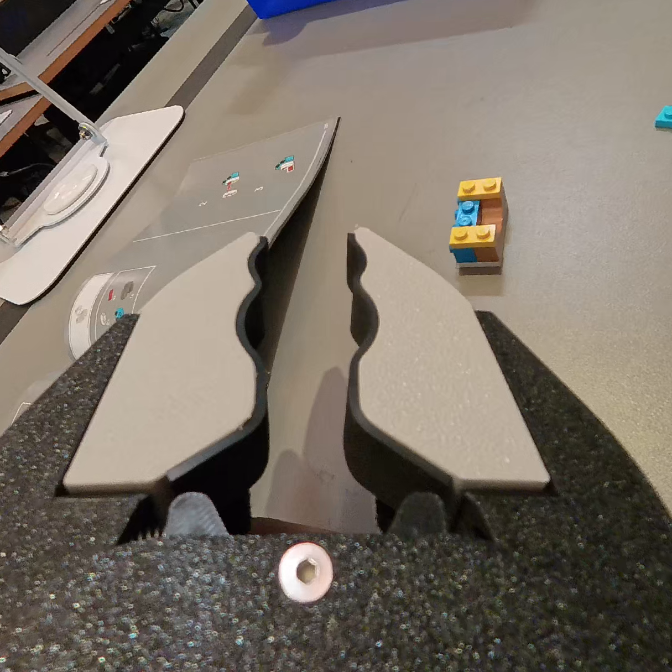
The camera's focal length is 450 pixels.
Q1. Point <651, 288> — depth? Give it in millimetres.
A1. 148

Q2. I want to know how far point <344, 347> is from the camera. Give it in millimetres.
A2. 188

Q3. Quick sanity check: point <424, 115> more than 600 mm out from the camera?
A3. no

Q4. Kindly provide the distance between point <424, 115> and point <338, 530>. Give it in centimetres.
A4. 21

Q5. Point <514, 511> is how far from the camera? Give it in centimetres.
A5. 7

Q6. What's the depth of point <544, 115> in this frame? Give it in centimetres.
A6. 20

